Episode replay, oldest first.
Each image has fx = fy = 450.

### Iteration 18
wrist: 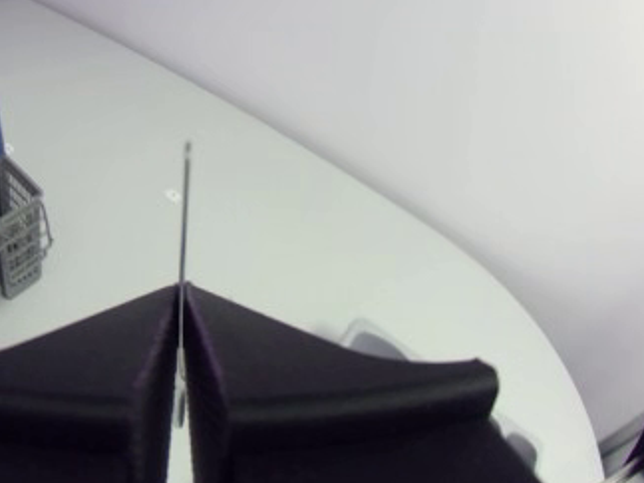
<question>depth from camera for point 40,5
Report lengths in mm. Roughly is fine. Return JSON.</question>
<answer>{"value_mm": 786}</answer>
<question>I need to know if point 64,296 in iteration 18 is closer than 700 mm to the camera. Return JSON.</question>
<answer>{"value": true}</answer>

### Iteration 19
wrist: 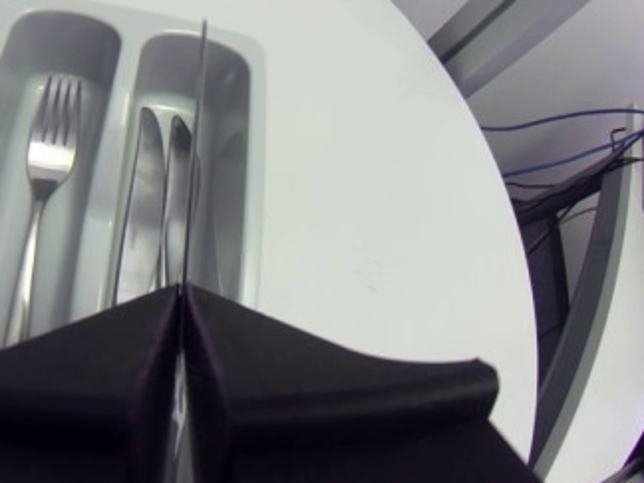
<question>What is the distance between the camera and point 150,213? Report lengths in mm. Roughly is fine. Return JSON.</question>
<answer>{"value_mm": 220}</answer>

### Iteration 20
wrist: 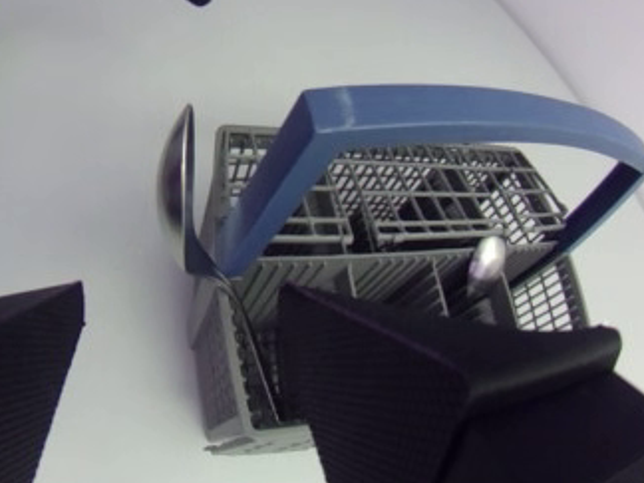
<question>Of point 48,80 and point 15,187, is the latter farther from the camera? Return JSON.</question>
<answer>{"value": false}</answer>
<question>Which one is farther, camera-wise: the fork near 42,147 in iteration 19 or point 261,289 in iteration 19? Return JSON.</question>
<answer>{"value": "point 261,289 in iteration 19"}</answer>
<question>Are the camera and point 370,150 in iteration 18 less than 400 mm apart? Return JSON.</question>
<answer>{"value": false}</answer>

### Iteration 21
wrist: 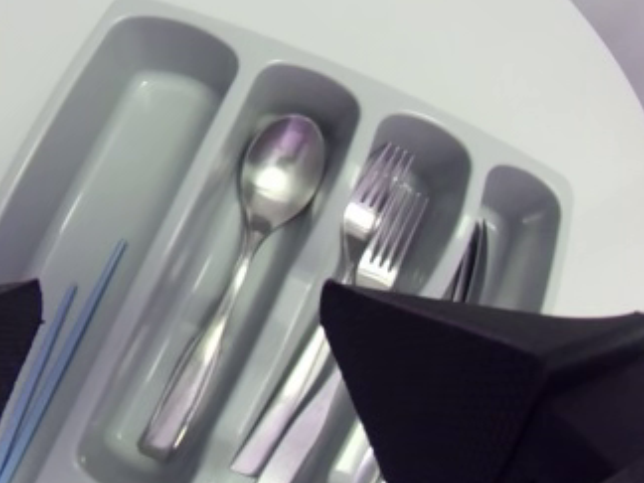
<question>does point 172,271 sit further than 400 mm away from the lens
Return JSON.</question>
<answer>{"value": false}</answer>
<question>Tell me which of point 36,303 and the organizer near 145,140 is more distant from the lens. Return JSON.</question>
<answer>{"value": "organizer near 145,140"}</answer>
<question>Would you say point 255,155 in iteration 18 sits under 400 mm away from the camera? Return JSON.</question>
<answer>{"value": false}</answer>

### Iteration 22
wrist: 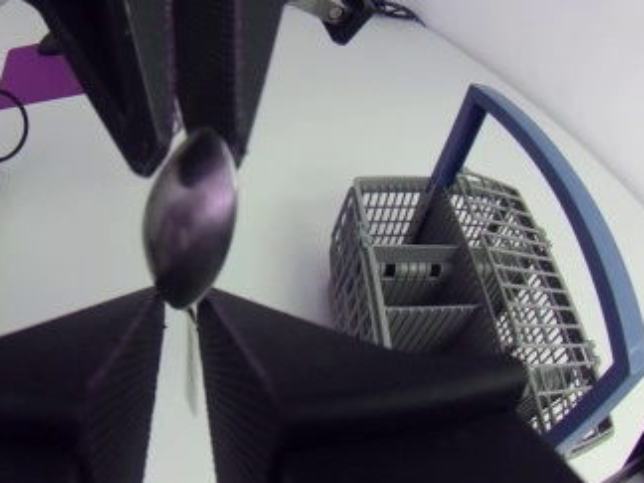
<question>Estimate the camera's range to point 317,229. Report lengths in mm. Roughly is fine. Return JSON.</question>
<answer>{"value_mm": 460}</answer>
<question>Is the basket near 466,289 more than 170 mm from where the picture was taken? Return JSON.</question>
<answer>{"value": true}</answer>
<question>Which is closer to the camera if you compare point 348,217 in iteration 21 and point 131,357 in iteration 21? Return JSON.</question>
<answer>{"value": "point 131,357 in iteration 21"}</answer>
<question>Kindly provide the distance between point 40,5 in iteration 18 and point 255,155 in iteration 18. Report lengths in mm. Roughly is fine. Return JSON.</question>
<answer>{"value_mm": 677}</answer>
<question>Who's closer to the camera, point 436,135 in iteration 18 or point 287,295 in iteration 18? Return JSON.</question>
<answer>{"value": "point 287,295 in iteration 18"}</answer>
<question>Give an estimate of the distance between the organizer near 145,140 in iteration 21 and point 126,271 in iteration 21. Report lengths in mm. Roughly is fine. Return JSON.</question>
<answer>{"value_mm": 80}</answer>
